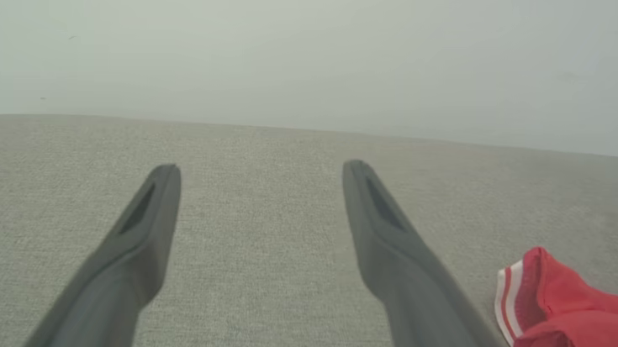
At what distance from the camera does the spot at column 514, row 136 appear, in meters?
About 0.809m from the camera.

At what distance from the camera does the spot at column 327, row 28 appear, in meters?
About 0.662m from the camera.

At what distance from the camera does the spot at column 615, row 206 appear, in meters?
About 0.451m from the camera.

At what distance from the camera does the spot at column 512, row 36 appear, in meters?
About 0.705m from the camera.

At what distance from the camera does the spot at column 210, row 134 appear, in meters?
About 0.479m from the camera.

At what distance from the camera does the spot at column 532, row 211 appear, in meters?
About 0.416m from the camera.

